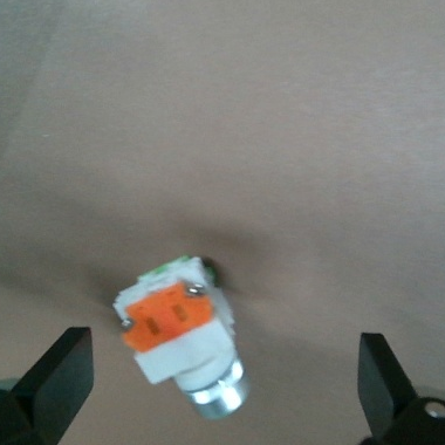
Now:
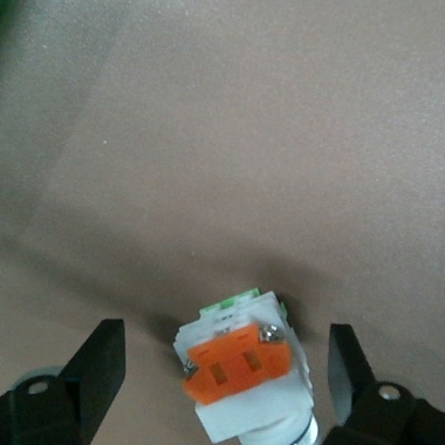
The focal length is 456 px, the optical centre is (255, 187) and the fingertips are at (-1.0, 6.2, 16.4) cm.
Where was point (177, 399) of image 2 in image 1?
[119, 350]
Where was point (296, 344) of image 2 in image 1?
[220, 299]
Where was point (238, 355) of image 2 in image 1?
[168, 309]
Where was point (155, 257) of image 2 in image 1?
[97, 232]
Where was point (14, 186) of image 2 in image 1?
out of view
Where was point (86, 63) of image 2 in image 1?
[23, 67]
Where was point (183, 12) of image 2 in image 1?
[109, 19]
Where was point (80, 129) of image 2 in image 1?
[22, 125]
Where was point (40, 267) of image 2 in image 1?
out of view
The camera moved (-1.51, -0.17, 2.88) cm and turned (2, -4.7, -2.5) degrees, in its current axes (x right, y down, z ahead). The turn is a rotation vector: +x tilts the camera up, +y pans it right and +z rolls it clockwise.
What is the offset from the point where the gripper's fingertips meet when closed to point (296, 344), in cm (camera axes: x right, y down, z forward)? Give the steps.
Same point in image 1: (220, 299)
Lens distortion: small
With the camera's turn undone = (220, 299) rotated by (-2, 4.7, 2.5) degrees = (252, 315)
Shift in x = 252 - 296 = -44 px
Pixels from centre = 252 - 255 = -3 px
Depth = (focal length * move right - pixels from centre * move ahead) / shift = (456 * (-1.51) - (-3) * 2.88) / (-44) = (-688.56 - (-8.64)) / (-44) = -679.92 / (-44) = 15.5 cm
Right of the camera = (x - centre x) * depth / focal length = (296 - 255) * 15.5 / 456 = 1.4 cm
Down from the camera = (y - centre y) * depth / focal length = (344 - 187) * 15.5 / 456 = 5.3 cm
From the fingertips = (right, down, depth) - fingertips = (1.4, 5.3, 15.5) - (-1.0, 6.2, 16.4) = (2.4, -0.9, -0.9) cm
Would closing now pinch that exact spot? maybe
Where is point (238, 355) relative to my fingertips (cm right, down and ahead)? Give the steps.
Same point in image 1: (168, 309)
Lens distortion: small
With the camera's turn undone = (168, 309) rotated by (-2, 4.7, 2.5) degrees = (200, 321)
Shift in x = 200 - 238 = -38 px
Pixels from centre = 200 - 255 = -55 px
Depth = (focal length * move right - pixels from centre * move ahead) / shift = (456 * (-1.51) - (-55) * 2.88) / (-38) = (-688.56 - (-158.4)) / (-38) = -530.16 / (-38) = 14.0 cm
Right of the camera = (x - centre x) * depth / focal length = (238 - 255) * 14.0 / 456 = -0.5 cm
Down from the camera = (y - centre y) * depth / focal length = (355 - 187) * 14.0 / 456 = 5.2 cm
From the fingertips = (right, down, depth) - fingertips = (-0.5, 5.2, 14.0) - (-1.0, 6.2, 16.4) = (0.5, -1.0, -2.4) cm
Would closing now pinch that exact spot? maybe
